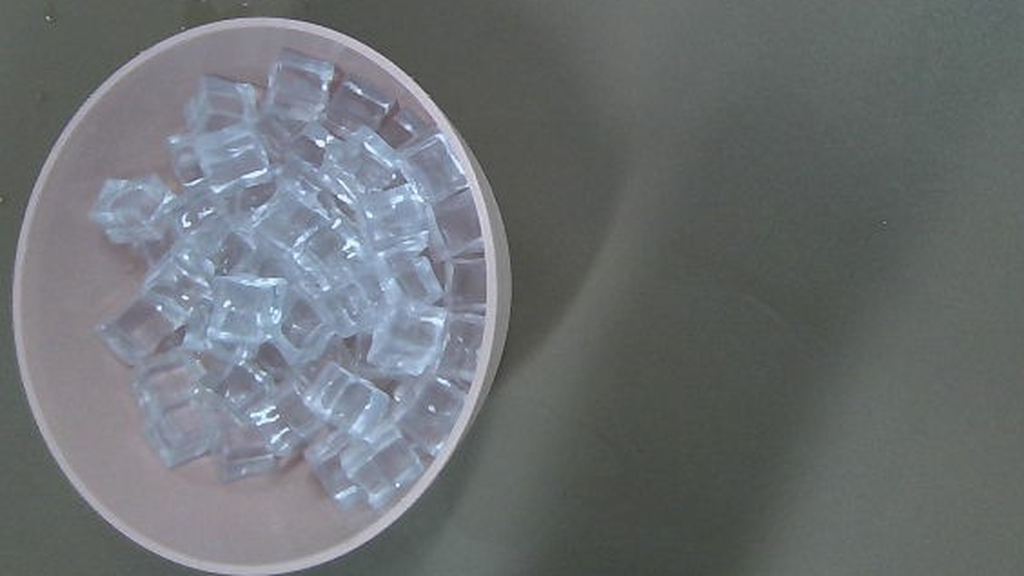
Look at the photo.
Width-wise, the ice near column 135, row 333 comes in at 0.027 m.
